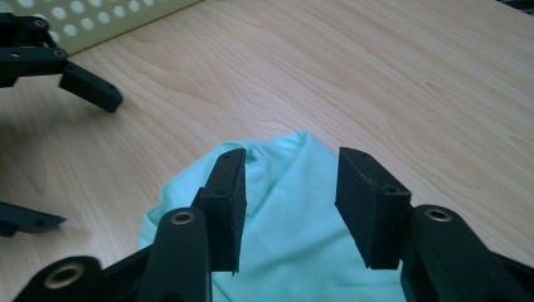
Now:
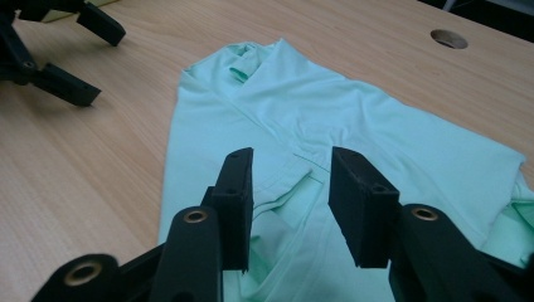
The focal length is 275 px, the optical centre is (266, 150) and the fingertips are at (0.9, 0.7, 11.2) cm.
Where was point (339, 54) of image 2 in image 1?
[430, 141]
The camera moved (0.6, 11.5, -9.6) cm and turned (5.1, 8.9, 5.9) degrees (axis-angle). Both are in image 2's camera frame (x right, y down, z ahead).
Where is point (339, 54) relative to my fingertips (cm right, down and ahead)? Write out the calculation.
Match in image 1: (430, 141)
Lens distortion: small
Corrected for the turn = (430, 141) rotated by (-5.1, -8.9, -5.9) degrees = (376, 152)
Disparity in y = 152 - 54 = 98 px
Pixels from centre = 152 - 150 = 2 px
Depth = (focal length * move down - pixels from centre * move ahead) / disparity = (275 * 11.5 - 2 * (-9.6)) / 98 = (3162.5 - (-19.2)) / 98 = 3181.7 / 98 = 32.5 cm
Right of the camera = (x - centre x) * depth / focal length = (339 - 266) * 32.5 / 275 = 8.6 cm
Down from the camera = (y - centre y) * depth / focal length = (54 - 150) * 32.5 / 275 = -11.3 cm
From the fingertips = (right, down, depth) - fingertips = (8.6, -11.3, 32.5) - (0.9, 0.7, 11.2) = (7.7, -12.0, 21.3) cm
If I closed now, would that point be between the fingertips? no
